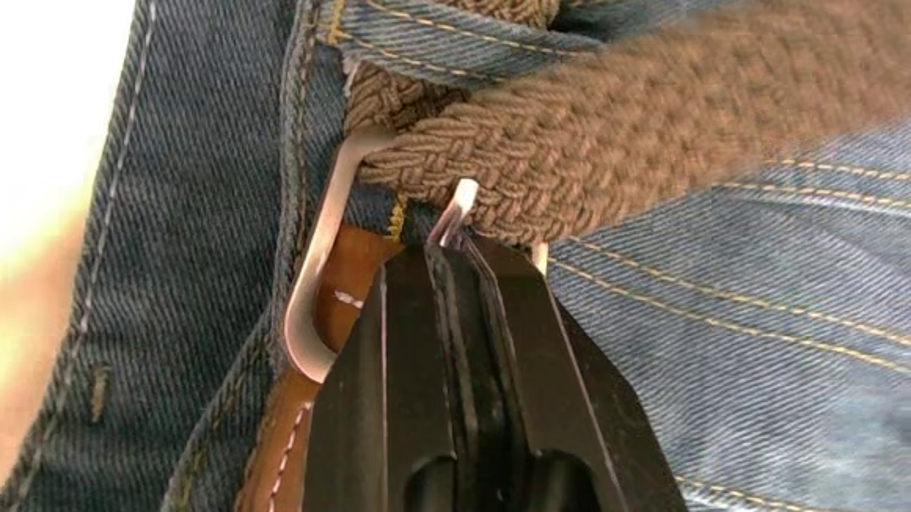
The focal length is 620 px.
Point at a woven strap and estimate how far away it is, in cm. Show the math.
Location: (572, 148)
Endpoints: (627, 42), (679, 193)
Span in pixels = sqrt((679 - 627)^2 + (193 - 42)^2) = 160 px
Physical span: about 2.5 cm
Depth = focal length * physical span / span in pixels = 620 * 2.5 / 160 = 9.7 cm
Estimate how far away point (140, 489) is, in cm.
9.6
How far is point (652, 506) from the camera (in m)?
0.054
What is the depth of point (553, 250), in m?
0.114
